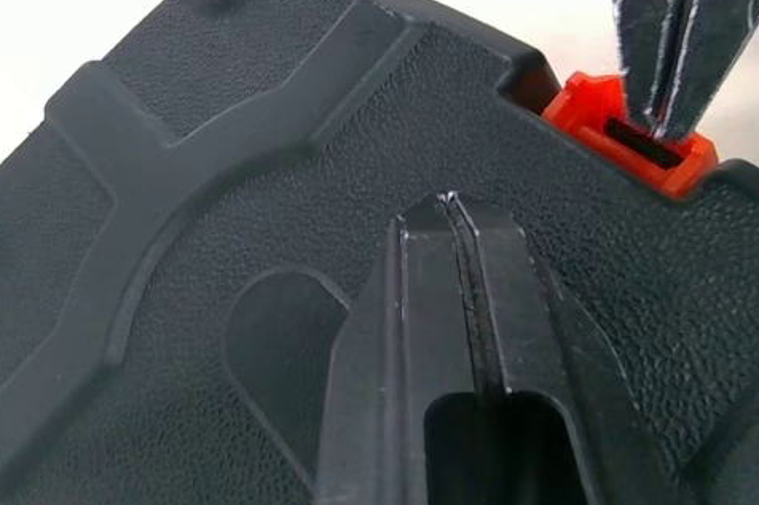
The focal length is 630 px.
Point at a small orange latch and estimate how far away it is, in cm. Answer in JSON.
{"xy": [590, 112], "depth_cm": 10.8}
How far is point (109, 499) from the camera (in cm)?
11.2
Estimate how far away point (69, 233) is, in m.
0.14
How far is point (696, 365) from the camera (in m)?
0.08
